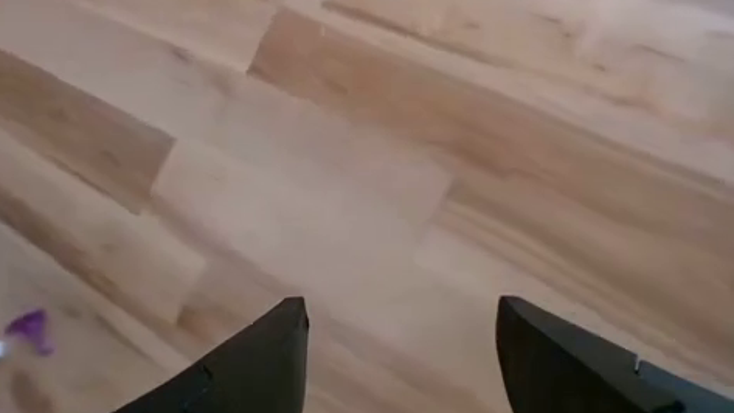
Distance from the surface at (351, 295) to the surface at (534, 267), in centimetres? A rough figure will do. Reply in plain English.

From the surface at (534, 267) to the surface at (351, 295) it is 7 cm.

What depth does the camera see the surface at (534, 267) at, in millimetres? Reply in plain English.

The surface at (534, 267) sits 188 mm from the camera.

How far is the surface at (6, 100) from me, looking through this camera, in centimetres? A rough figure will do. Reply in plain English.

The estimated depth of the surface at (6, 100) from the camera is 30 cm.

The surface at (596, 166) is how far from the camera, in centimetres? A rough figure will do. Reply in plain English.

Along the camera's viewing axis, the surface at (596, 166) is 19 cm out.

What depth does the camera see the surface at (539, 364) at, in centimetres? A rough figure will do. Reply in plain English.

Relative to the camera, the surface at (539, 364) sits at a depth of 8 cm.

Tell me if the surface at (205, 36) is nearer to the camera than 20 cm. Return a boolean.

false

